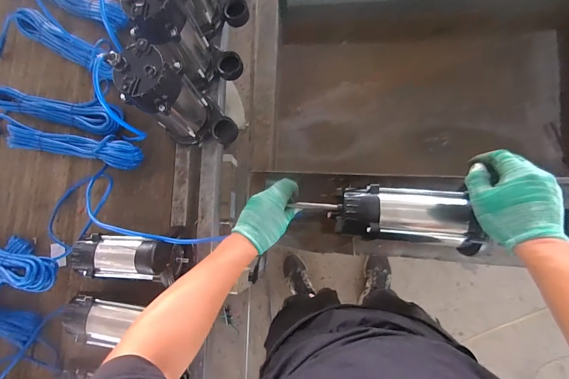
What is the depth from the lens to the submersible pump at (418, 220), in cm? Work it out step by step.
Edges: (330, 213), (487, 238)
True size across the line of sight ≈ 27.4 cm
Apparent size = √((487 - 330)² + (238 - 213)²) = 159 px
Focal length ≈ 290 px
Depth = focal length × true size / apparent size = 290 × 27.4 / 159 = 50.0 cm
